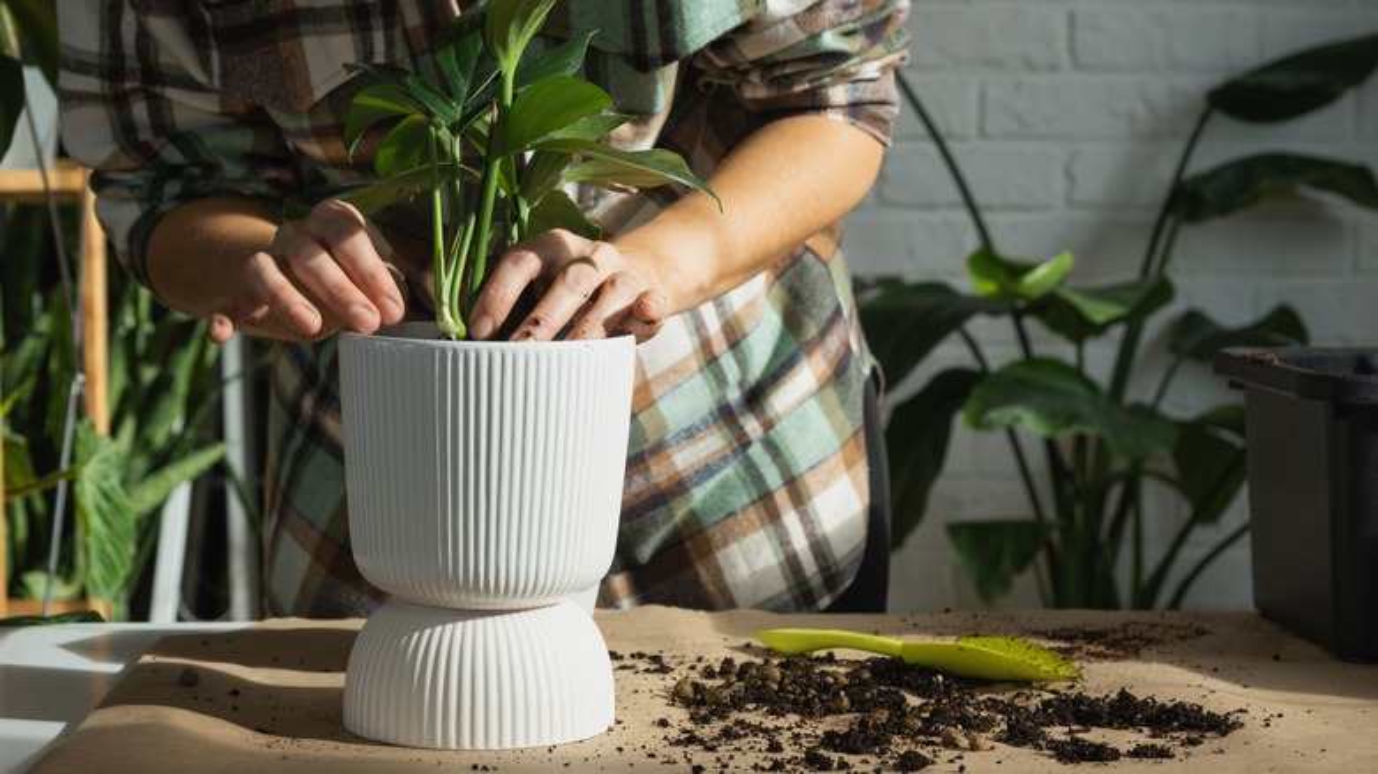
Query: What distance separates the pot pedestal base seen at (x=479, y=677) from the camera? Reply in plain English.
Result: The pot pedestal base seen at (x=479, y=677) sits 141.6 cm from the camera.
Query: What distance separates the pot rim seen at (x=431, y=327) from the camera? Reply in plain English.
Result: The pot rim seen at (x=431, y=327) sits 146.7 cm from the camera.
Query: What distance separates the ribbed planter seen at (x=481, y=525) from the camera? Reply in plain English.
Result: The ribbed planter seen at (x=481, y=525) sits 138.8 cm from the camera.
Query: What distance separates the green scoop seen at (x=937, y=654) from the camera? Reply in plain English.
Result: The green scoop seen at (x=937, y=654) sits 156.7 cm from the camera.
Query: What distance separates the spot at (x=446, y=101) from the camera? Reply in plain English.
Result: The spot at (x=446, y=101) sits 139.9 cm from the camera.
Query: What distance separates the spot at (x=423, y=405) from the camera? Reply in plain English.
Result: The spot at (x=423, y=405) sits 137.6 cm from the camera.
